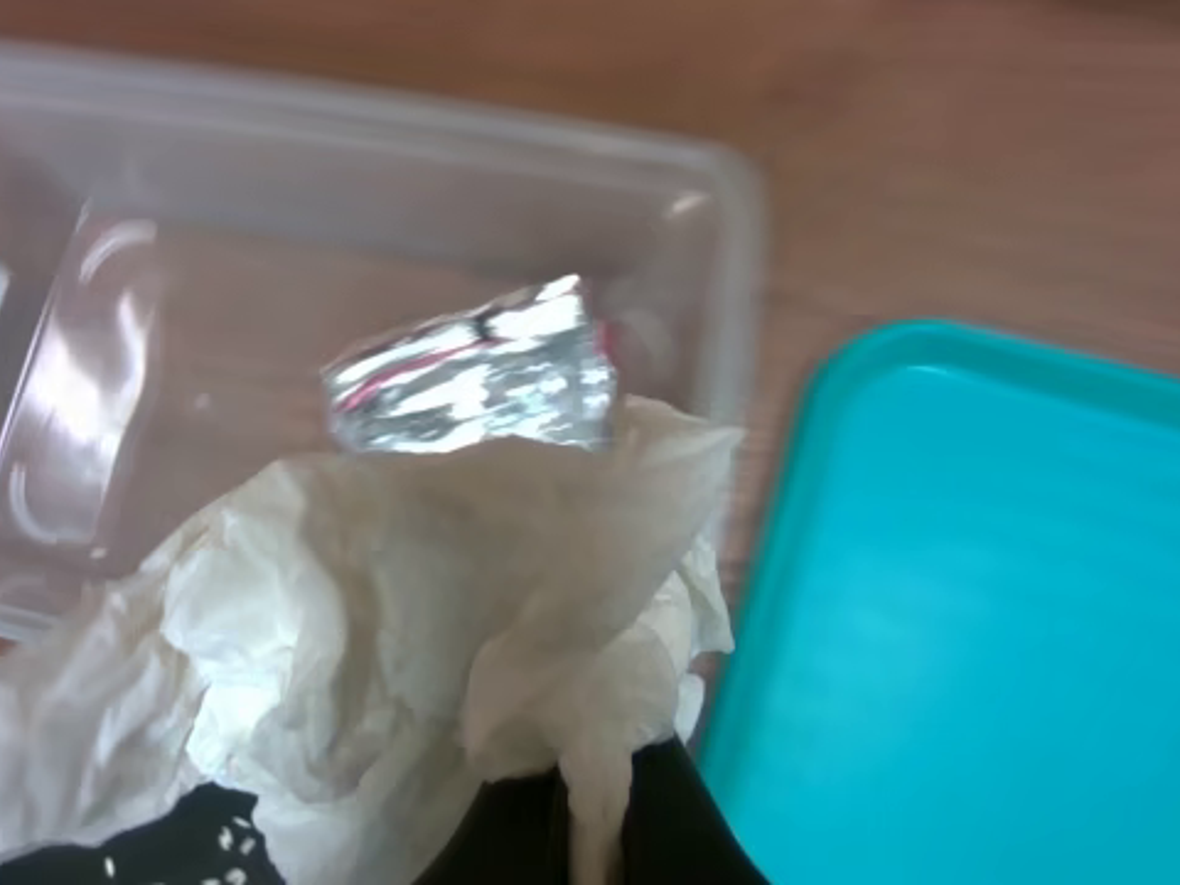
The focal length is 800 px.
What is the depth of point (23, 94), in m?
0.287
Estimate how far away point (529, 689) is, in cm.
8.4
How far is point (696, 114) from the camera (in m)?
0.359
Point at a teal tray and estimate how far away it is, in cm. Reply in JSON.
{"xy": [1048, 692], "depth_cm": 29.4}
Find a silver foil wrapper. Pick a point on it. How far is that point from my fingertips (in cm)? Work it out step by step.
Where the fingertips would meet: pixel (586, 727), depth ≈ 9.5 cm
Silver foil wrapper: pixel (497, 369), depth ≈ 28.3 cm
Ahead = object depth − fingertip depth = 28.3 − 9.5 = 18.8 cm
Right of the fingertips ≈ -3.3 cm
Down from the fingertips ≈ -6.0 cm
Total distance = √(ahead² + right² + down²) = √(18.8² + (-3.3)² + (-6.0)²) = 20.0 cm
